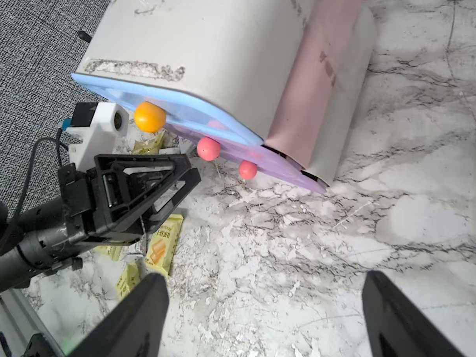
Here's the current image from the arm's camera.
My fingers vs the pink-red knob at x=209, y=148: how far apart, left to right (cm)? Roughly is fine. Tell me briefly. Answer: It comes to 5 cm to the left.
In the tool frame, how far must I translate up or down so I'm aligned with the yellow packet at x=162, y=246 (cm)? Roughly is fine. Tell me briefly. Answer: Go 22 cm down.
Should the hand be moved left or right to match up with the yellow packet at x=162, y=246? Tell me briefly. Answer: For the yellow packet at x=162, y=246, it's left.
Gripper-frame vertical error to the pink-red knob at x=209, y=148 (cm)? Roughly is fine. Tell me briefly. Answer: Go 3 cm down.
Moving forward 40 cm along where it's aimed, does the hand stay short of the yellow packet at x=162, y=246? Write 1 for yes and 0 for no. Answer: 0
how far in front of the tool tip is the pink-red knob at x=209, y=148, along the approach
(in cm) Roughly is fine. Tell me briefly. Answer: 16 cm in the pointing direction.
